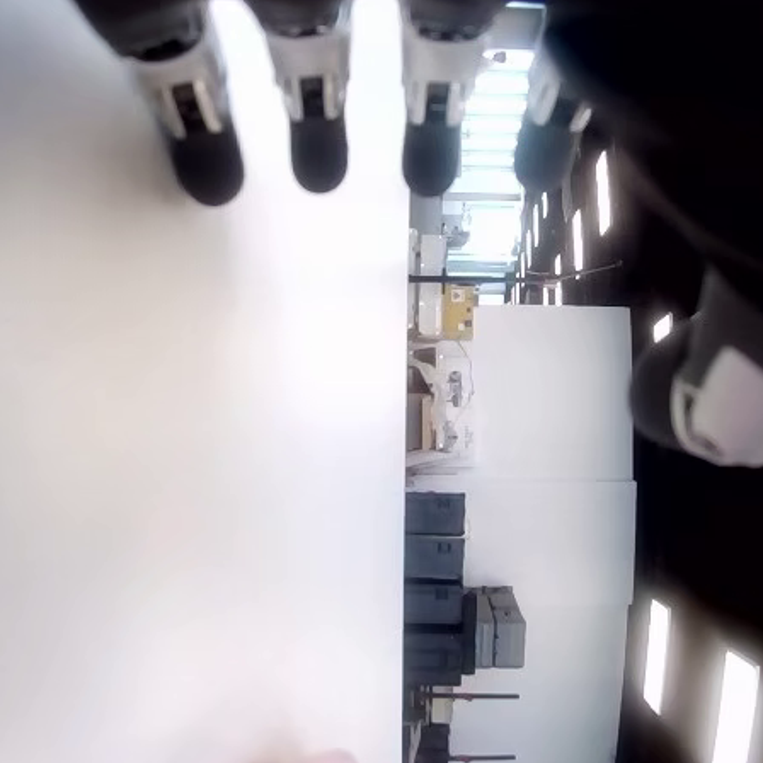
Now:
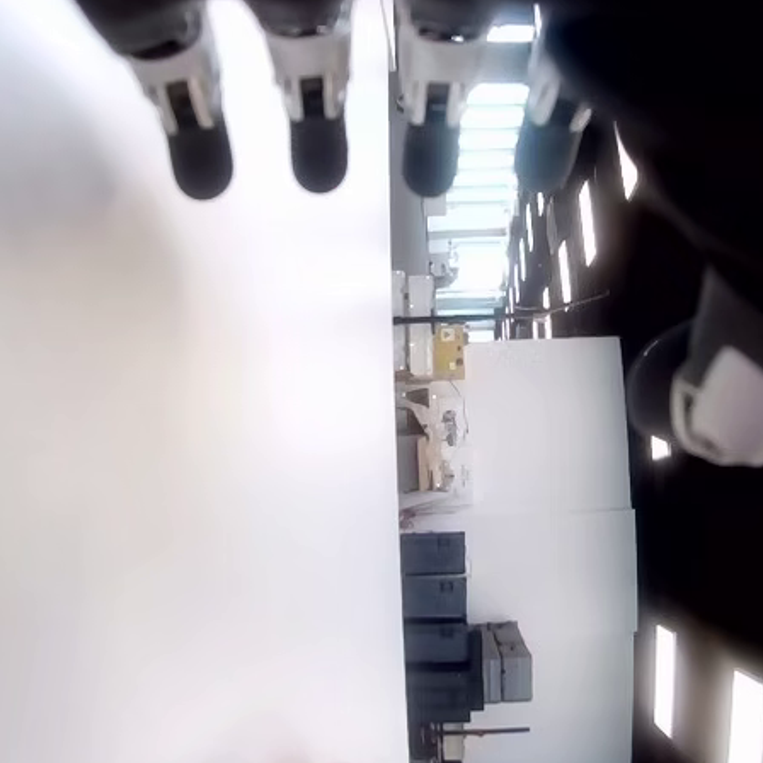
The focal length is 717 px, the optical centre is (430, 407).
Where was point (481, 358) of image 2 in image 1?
[489, 321]
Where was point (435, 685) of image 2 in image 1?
[427, 647]
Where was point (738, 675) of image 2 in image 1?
[730, 656]
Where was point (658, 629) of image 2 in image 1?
[653, 603]
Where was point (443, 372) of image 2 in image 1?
[451, 332]
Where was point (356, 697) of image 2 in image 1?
[354, 666]
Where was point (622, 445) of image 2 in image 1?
[626, 416]
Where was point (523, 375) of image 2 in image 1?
[531, 340]
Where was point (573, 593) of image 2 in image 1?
[569, 562]
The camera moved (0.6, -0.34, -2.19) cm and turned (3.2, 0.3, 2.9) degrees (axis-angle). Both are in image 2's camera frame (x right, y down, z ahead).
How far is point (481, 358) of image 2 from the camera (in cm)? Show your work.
Match in image 1: (489, 321)
Lens distortion: small
Corrected for the turn = (489, 321) rotated by (-3.2, -0.3, -2.9) degrees = (482, 359)
Shift in x = 482 - 481 = 1 px, too small to triangulate
Depth ≈ 449.2 cm
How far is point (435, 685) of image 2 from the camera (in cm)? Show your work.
Match in image 1: (427, 647)
Lens distortion: too large to triangulate
Depth ≈ 390.4 cm
